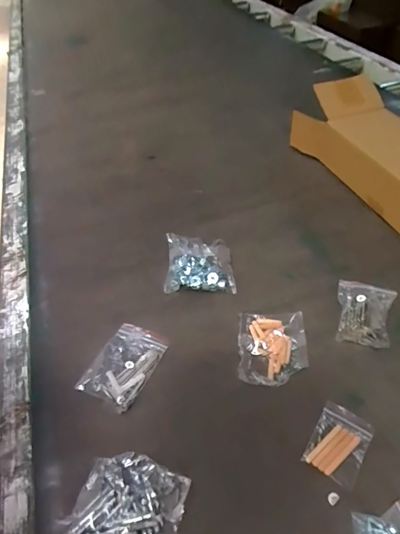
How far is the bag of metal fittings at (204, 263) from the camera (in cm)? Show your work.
Edge pixels: (163, 287), (236, 287)
Real span ≈ 10.2 cm
Span in the image = 236 - 163 = 73 px
Focal length ≈ 370 px
Depth = focal length * real span / span in the image = 370 * 10.2 / 73 = 51.7 cm
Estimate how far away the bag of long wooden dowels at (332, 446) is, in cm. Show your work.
Edge pixels: (353, 413), (325, 475)
Real span ≈ 6.6 cm
Span in the image = sqrt((353 - 325)^2 + (475 - 413)^2) = 68 px
Depth = focal length * real span / span in the image = 370 * 6.6 / 68 = 35.9 cm
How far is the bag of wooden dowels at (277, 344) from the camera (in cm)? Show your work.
Edge pixels: (272, 315), (272, 386)
Real span ≈ 8.3 cm
Span in the image = 386 - 315 = 71 px
Depth = focal length * real span / span in the image = 370 * 8.3 / 71 = 43.3 cm
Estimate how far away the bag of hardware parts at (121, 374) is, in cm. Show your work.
Edge pixels: (146, 330), (101, 399)
Real span ≈ 9.5 cm
Span in the image = sqrt((146 - 101)^2 + (399 - 330)^2) = 82 px
Depth = focal length * real span / span in the image = 370 * 9.5 / 82 = 42.9 cm
